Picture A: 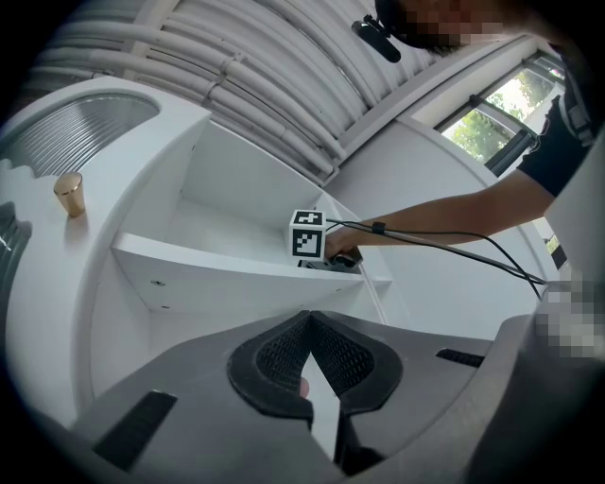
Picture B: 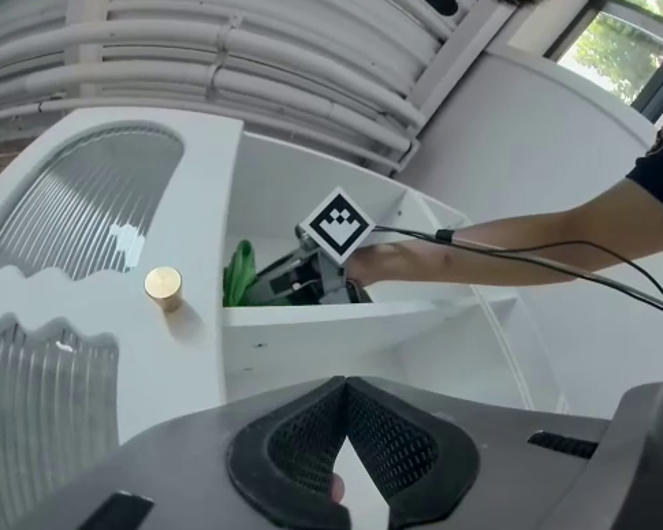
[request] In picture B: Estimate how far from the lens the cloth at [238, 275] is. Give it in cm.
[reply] 23.1 cm or so.
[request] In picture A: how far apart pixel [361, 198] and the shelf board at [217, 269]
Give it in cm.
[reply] About 118.3 cm, straight-line.
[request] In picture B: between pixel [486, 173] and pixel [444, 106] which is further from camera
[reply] I'd go with pixel [444, 106].
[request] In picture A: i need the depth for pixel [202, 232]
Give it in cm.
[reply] I'd say 34.6 cm.
